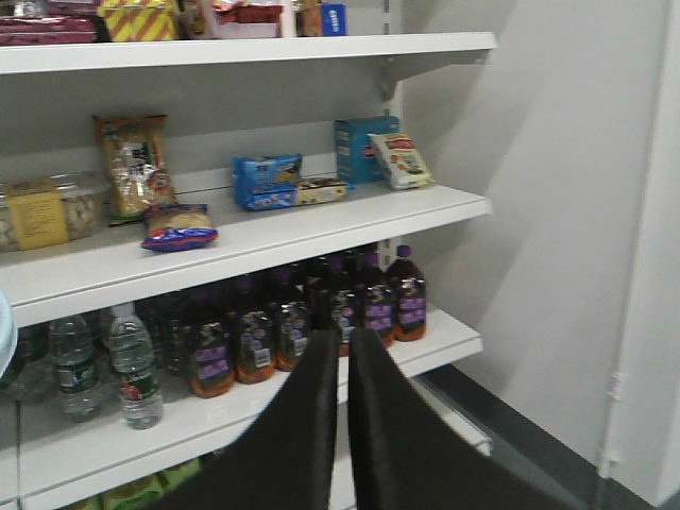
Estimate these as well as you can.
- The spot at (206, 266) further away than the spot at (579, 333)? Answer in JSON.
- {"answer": false}
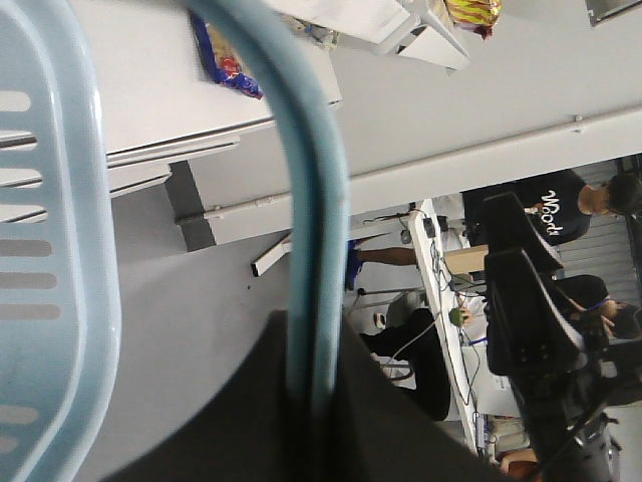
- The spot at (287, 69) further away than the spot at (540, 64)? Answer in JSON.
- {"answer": false}
